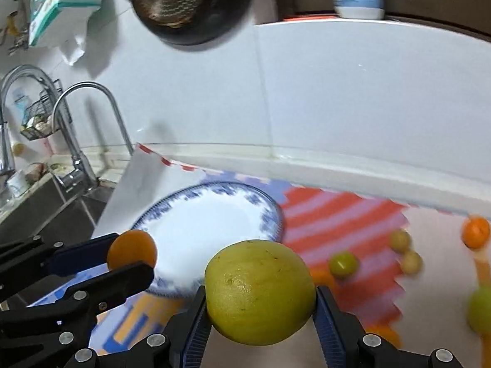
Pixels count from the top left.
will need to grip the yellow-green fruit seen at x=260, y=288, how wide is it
Approximately 46 mm.
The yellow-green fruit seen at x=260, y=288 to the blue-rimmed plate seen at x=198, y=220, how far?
Approximately 277 mm.
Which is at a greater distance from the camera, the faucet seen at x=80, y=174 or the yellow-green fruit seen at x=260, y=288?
The faucet.
